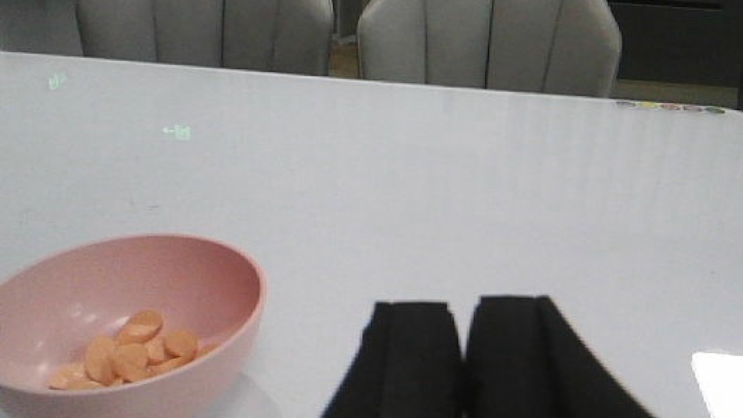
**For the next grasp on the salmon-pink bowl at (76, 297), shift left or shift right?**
left

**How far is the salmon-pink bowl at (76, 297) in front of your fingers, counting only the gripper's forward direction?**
22.6 cm

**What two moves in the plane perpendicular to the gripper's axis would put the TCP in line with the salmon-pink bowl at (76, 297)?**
20.3 cm left and 12.8 cm down

